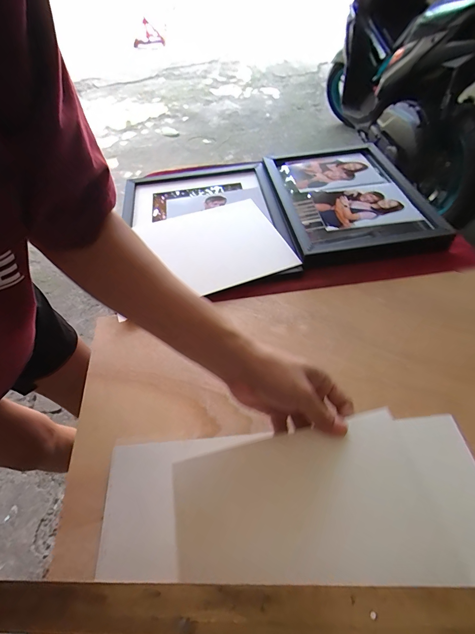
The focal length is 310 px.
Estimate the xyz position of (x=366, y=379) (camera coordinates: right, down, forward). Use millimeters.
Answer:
(166, 80, 405)

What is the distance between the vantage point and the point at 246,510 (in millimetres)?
291

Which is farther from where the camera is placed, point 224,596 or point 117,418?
point 117,418

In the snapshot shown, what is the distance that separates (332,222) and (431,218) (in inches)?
6.84

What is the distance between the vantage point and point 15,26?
0.587 ft

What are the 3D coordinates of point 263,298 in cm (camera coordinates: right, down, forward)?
(4.0, -3.0, 49.1)

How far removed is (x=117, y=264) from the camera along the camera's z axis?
0.316m

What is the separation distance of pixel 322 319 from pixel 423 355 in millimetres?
139

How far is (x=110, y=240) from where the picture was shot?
313mm

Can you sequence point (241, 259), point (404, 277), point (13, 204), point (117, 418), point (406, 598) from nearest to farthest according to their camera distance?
point (406, 598) → point (13, 204) → point (117, 418) → point (404, 277) → point (241, 259)

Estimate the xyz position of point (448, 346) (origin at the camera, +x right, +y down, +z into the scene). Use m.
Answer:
(0.282, 0.039, 0.421)

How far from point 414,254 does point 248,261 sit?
0.277 m

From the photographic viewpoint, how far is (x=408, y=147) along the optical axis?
4.695 feet

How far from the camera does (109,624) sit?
186 millimetres

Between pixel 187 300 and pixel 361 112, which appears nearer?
pixel 187 300

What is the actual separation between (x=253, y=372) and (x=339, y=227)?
397 millimetres

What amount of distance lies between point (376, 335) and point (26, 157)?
0.430m

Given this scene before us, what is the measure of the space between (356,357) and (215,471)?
0.772ft

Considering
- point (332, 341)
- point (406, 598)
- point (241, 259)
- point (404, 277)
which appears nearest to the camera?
point (406, 598)

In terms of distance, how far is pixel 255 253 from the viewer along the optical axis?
0.585 metres

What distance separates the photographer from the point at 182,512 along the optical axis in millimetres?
285

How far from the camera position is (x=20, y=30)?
0.180 metres

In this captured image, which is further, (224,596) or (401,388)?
(401,388)
